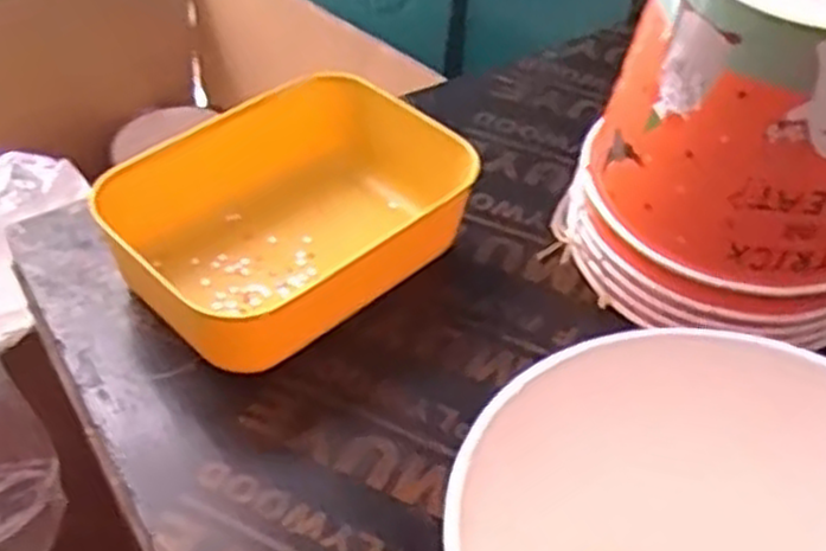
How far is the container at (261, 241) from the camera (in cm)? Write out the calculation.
Edge pixels: (135, 295), (459, 135)
Physical size ≈ 20.2 cm
Size in pixels = sqrt((459 - 135)^2 + (295 - 135)^2) = 361 px
Focal length ≈ 910 px
Distance = focal length * physical size / size in pixels = 910 * 20.2 / 361 = 50.9 cm
